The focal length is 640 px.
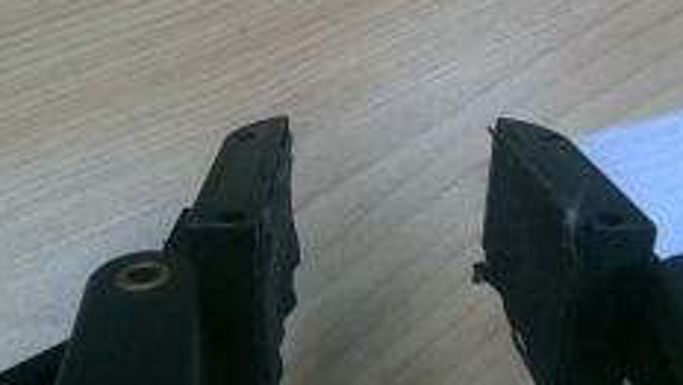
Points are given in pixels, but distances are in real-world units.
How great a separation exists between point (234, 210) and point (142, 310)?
17 mm

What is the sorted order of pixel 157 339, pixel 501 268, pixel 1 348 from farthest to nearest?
1. pixel 1 348
2. pixel 501 268
3. pixel 157 339

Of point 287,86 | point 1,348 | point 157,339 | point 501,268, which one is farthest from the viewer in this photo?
point 287,86

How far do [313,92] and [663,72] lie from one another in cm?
9.2

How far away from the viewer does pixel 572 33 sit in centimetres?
17.0

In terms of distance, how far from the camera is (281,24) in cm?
16.6

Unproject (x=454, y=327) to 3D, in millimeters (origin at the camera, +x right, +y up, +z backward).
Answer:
(24, -28, -136)

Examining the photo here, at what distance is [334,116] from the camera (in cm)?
15.5

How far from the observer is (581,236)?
7.5 centimetres

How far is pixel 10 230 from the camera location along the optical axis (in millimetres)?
139

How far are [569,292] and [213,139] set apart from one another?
97mm

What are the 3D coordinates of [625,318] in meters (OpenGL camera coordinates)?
(0.034, -0.015, -0.078)

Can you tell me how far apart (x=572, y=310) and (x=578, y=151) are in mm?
25

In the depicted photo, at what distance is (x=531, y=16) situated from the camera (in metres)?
0.172

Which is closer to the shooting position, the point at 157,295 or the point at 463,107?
the point at 157,295

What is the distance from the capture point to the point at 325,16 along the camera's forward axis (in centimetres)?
16.8

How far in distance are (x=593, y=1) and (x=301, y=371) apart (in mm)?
127

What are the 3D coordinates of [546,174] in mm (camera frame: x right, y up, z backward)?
(27, 2, -86)

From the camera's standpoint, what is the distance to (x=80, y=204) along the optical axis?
0.143 meters

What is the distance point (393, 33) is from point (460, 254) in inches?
2.44

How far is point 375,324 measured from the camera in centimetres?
13.5

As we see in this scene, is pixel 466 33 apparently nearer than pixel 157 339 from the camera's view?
No

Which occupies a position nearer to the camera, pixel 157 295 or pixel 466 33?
pixel 157 295
